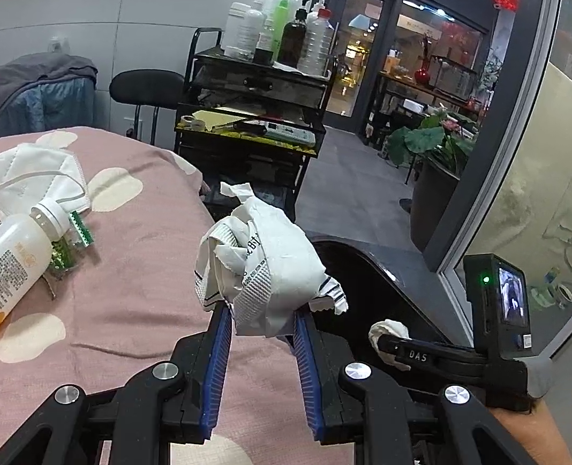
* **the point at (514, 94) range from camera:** 112.5 cm
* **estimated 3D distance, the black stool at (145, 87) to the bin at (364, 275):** 94.3 cm
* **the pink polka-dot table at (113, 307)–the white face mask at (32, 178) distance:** 14.9 cm
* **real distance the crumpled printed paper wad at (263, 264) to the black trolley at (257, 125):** 59.8 cm
